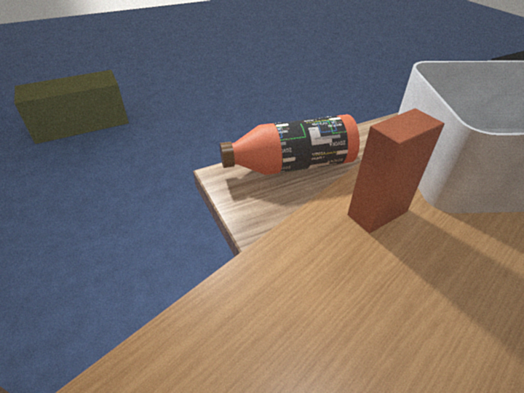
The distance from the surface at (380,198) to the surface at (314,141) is 11.0 cm.
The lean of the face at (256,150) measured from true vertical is 33 degrees.
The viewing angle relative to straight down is 47 degrees.
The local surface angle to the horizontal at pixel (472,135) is 90 degrees.
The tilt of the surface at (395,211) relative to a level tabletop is 90 degrees.
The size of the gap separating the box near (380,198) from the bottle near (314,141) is 5.2 cm.
